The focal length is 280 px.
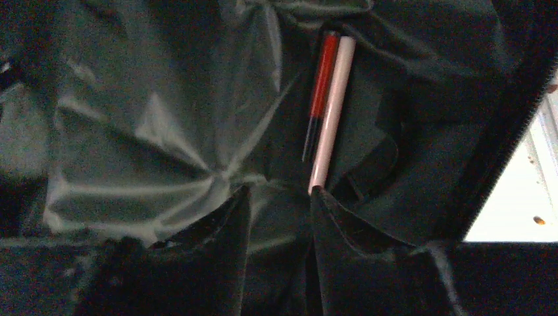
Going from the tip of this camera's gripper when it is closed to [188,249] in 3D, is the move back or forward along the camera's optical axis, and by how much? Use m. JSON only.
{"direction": "back", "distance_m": 0.079}

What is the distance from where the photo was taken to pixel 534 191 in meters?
0.26

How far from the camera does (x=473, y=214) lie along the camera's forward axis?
0.13 meters

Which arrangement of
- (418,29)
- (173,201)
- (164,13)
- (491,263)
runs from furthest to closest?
1. (173,201)
2. (164,13)
3. (418,29)
4. (491,263)

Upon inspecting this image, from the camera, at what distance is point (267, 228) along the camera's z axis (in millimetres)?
258

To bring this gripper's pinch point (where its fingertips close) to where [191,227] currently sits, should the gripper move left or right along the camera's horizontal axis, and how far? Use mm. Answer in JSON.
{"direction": "left", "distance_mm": 28}

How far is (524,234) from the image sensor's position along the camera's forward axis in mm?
265

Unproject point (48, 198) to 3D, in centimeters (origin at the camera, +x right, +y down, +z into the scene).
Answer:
(-20.4, 3.5, 24.5)

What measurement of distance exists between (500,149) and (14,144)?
37.0 centimetres

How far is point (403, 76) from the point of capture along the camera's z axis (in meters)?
0.18

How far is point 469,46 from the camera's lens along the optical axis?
5.89 inches

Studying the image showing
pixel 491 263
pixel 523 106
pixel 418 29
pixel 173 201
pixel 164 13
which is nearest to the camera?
pixel 491 263

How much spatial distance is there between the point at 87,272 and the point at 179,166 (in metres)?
0.20

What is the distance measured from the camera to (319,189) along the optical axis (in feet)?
0.46

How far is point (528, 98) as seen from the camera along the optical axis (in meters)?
0.12

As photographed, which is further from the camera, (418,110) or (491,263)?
(418,110)

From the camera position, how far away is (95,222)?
24.5cm

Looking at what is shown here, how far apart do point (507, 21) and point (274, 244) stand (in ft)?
0.73

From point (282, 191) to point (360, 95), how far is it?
0.10 m

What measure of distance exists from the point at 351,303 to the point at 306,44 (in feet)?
0.61

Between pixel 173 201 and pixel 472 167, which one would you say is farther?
pixel 173 201

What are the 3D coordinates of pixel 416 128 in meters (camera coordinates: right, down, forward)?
(0.085, -0.019, 0.177)

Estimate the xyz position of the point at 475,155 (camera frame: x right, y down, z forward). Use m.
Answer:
(0.100, -0.002, 0.144)

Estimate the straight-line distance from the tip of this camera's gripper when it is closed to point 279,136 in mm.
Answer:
91

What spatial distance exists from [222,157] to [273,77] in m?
0.07

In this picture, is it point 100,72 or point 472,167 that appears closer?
point 472,167

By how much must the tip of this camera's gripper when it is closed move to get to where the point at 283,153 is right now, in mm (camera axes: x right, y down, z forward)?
(3, -22, 91)
